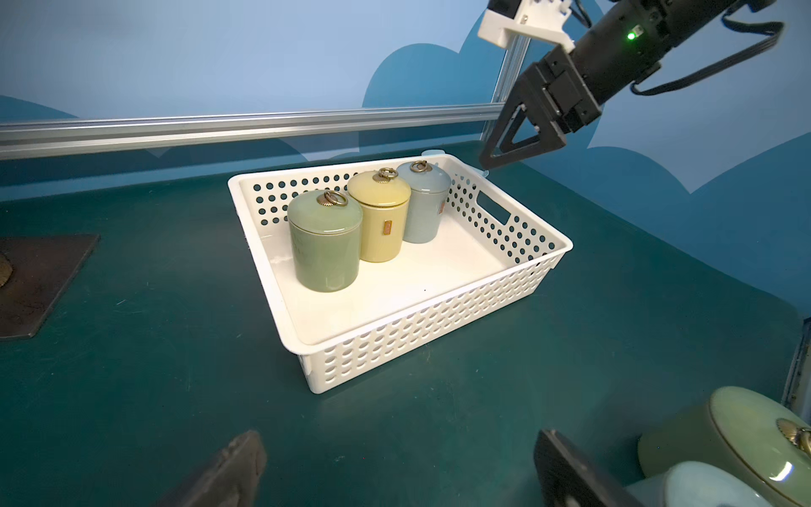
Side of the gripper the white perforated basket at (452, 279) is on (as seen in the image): right
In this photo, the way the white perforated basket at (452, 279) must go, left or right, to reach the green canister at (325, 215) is left.
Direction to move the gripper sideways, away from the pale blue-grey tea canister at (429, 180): left.
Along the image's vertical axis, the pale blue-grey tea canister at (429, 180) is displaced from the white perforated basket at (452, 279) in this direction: up.
